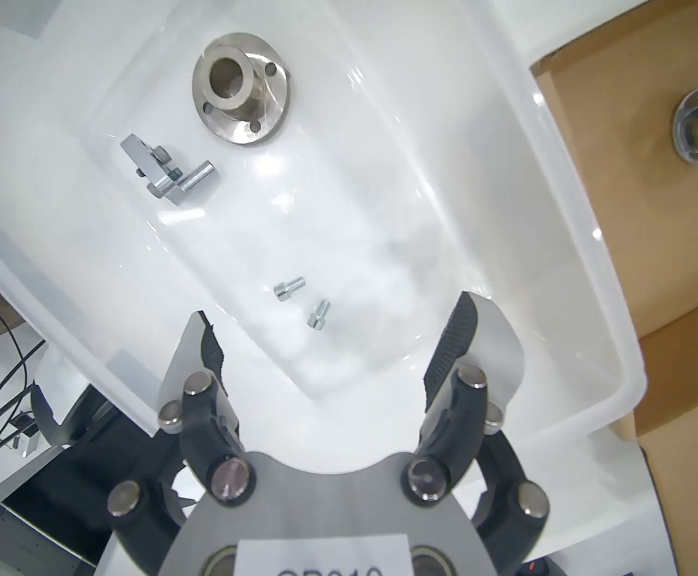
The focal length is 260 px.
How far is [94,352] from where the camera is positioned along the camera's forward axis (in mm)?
222

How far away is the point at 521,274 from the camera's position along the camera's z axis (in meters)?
0.18

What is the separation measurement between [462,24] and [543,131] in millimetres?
78

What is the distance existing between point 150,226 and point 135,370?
0.438 feet

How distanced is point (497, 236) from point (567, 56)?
0.346 feet

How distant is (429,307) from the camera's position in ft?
0.65

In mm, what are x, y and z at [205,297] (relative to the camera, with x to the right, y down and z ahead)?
(-108, 9, 205)

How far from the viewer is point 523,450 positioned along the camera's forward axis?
0.794 feet

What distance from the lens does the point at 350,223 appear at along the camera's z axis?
0.588 ft

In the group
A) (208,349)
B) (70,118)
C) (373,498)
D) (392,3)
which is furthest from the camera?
(70,118)

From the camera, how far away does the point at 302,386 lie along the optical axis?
0.23 m

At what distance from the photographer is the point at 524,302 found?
19.1 centimetres

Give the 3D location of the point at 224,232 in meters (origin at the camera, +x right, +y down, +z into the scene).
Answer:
(-0.085, -0.038, 0.186)

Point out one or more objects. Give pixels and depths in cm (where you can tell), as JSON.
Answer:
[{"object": "flange", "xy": [241, 88], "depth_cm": 13.9}, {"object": "clear bin", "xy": [572, 180]}, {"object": "bracket", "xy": [162, 178], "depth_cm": 15.8}]

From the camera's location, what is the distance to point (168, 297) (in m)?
0.21

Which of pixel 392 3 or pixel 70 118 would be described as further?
pixel 70 118

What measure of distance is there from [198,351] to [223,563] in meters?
0.06

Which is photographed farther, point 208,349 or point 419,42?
point 419,42
